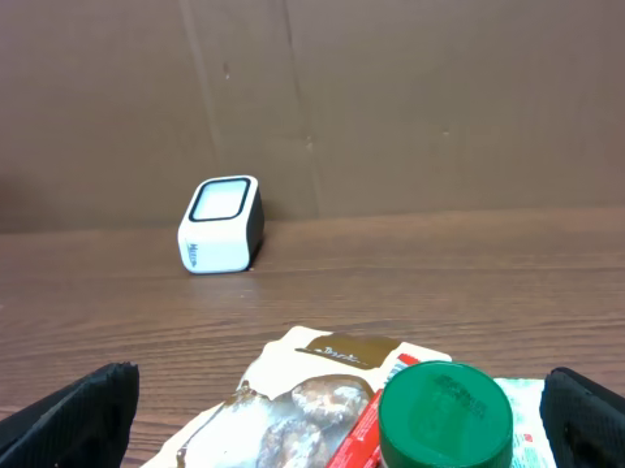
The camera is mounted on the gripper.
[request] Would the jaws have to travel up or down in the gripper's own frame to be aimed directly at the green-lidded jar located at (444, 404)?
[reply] down
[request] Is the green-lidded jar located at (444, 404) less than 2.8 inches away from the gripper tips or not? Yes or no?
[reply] no
